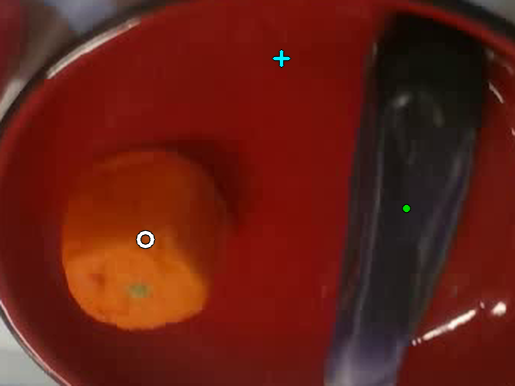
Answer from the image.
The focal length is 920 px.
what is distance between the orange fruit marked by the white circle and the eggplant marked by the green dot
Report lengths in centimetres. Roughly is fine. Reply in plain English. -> Looks like 9 centimeters.
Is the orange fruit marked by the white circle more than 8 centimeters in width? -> No.
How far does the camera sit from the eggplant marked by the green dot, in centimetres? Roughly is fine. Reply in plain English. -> Depth: 33 centimeters.
